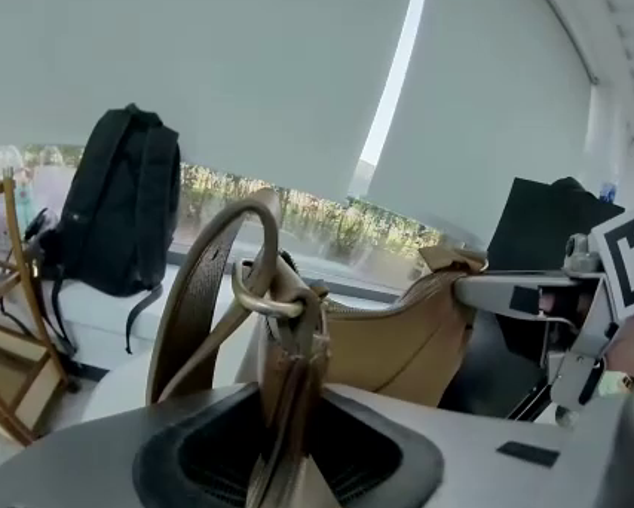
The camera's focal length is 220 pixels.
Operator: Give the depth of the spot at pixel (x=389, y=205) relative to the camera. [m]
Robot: 0.777 m.
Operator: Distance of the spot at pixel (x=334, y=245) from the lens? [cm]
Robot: 106.5 cm.
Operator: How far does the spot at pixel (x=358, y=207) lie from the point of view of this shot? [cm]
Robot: 87.9 cm.
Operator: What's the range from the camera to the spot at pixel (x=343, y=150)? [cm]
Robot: 68.9 cm.
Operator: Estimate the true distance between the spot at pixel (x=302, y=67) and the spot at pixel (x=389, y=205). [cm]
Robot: 51.7 cm.
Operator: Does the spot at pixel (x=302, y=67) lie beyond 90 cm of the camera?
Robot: Nope.
